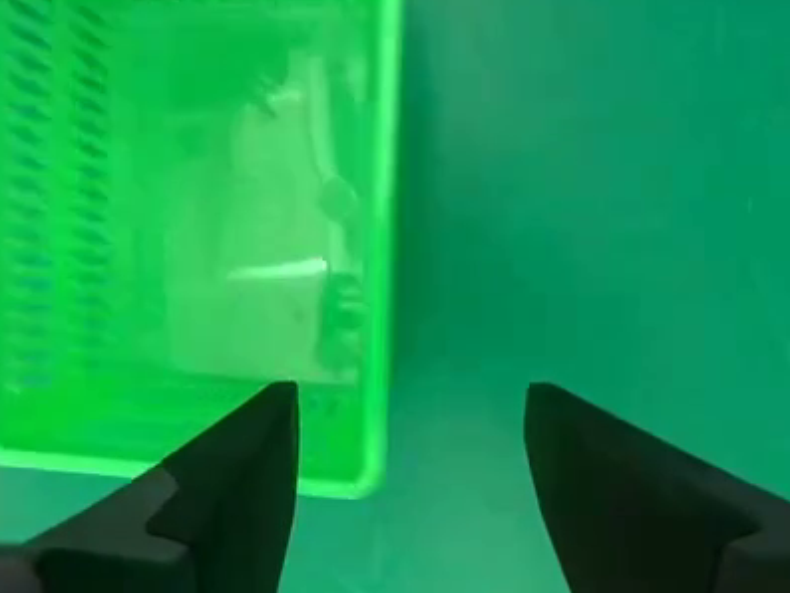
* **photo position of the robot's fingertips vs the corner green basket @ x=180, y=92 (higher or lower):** lower
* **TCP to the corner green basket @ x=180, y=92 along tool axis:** 12.8 cm
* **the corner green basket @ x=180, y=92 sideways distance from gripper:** 7.0 cm to the left
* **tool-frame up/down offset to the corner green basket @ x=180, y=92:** 4.9 cm up
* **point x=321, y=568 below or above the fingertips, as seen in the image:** below
